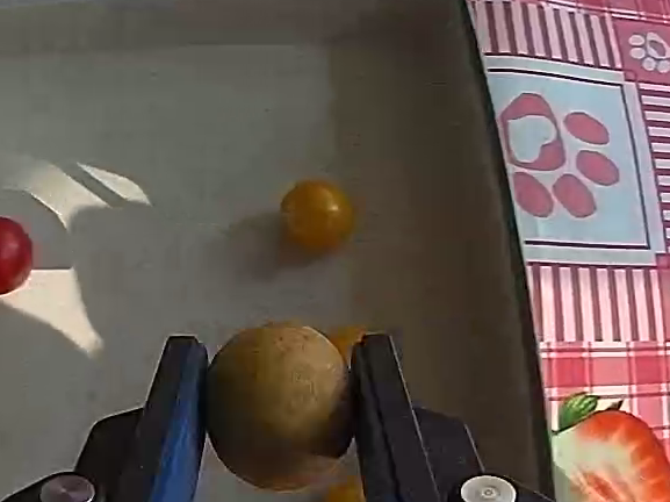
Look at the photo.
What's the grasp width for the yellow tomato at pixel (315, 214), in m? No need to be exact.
To grasp the yellow tomato at pixel (315, 214), the gripper must open about 0.02m.

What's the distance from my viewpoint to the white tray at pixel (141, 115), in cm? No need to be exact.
The estimated depth of the white tray at pixel (141, 115) from the camera is 22cm.

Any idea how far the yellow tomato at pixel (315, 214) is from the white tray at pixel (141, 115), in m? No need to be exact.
The distance separating the yellow tomato at pixel (315, 214) and the white tray at pixel (141, 115) is roughly 0.07m.

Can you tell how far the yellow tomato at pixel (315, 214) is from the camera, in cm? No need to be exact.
In camera coordinates, the yellow tomato at pixel (315, 214) has a depth of 19cm.

